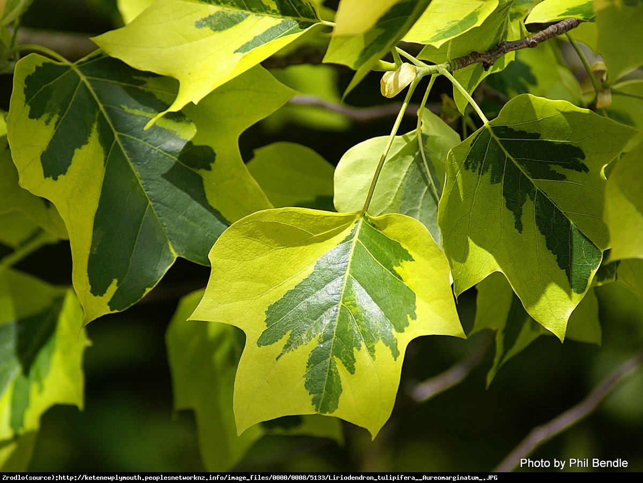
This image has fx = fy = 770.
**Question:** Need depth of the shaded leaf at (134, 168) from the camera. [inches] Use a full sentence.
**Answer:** Along the camera's viewing axis, the shaded leaf at (134, 168) is 14.3 inches out.

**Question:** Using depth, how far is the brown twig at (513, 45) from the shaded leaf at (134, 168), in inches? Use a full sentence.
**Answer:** The straight-line distance between the brown twig at (513, 45) and the shaded leaf at (134, 168) is 7.2 inches.

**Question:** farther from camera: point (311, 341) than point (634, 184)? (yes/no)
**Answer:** yes

